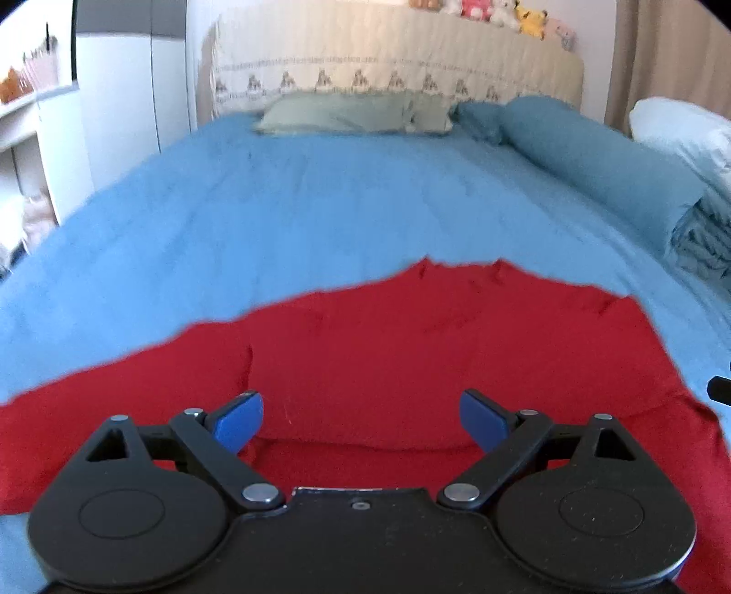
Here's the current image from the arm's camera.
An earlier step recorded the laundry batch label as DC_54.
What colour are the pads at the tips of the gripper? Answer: Blue
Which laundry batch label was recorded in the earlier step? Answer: The recorded laundry batch label was DC_54.
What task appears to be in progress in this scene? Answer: Handling or folding a garment
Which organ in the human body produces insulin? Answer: The pancreas
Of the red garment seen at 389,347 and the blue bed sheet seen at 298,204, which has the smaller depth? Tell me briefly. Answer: Looks like the red garment.
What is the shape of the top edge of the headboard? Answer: The top edge of the headboard is gently curved.
